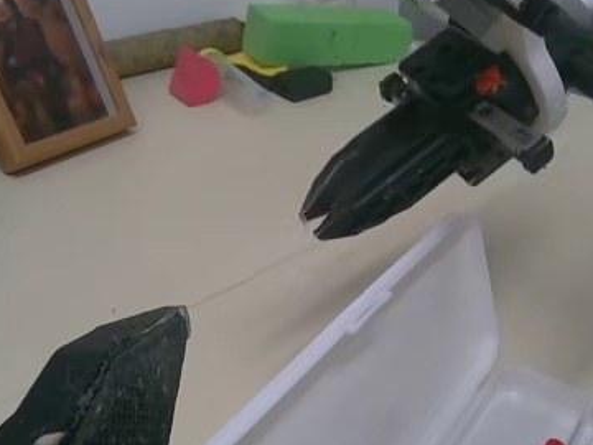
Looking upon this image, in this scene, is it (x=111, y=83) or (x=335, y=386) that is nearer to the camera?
(x=335, y=386)

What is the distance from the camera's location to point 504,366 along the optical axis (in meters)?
0.352

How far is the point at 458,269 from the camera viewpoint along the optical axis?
0.971ft

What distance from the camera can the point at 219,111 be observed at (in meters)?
0.724

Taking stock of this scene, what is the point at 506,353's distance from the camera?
0.362 meters

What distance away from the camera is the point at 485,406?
1.054 feet

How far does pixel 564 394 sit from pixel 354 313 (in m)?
0.160

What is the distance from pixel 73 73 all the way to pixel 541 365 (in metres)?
0.507

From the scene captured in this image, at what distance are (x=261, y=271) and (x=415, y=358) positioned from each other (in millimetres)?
189

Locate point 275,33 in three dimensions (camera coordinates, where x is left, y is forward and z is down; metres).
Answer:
(0.022, 0.768, -0.214)

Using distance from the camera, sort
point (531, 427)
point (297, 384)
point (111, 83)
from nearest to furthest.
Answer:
point (297, 384) → point (531, 427) → point (111, 83)

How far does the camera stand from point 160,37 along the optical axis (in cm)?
84.1

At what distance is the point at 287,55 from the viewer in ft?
2.588

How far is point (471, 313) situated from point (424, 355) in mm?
47

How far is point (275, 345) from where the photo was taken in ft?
1.246

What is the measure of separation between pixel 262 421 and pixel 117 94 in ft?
1.771

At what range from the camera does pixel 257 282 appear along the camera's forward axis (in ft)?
1.437

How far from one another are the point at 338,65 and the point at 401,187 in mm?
562

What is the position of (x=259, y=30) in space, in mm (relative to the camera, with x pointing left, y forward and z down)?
(41, 775, -219)

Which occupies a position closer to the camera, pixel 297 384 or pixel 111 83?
pixel 297 384

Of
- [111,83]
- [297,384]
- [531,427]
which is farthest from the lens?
[111,83]

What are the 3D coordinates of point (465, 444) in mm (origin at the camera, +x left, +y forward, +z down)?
(-81, 301, 107)
